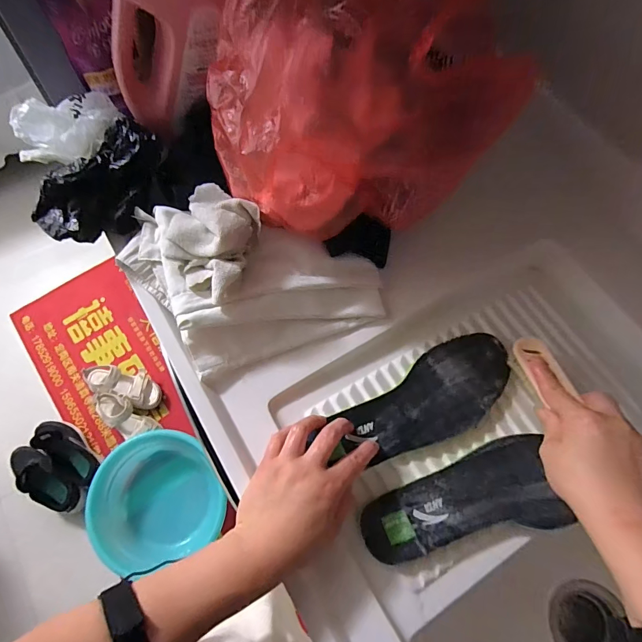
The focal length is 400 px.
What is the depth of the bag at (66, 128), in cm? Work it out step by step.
Endpoints: (11, 128), (123, 115)
Real size ≈ 13.4 cm
Apparent size = √((123 − 11)² + (128 − 115)²) = 113 px
Depth = focal length × real size / apparent size = 400 × 13.4 / 113 = 47.4 cm
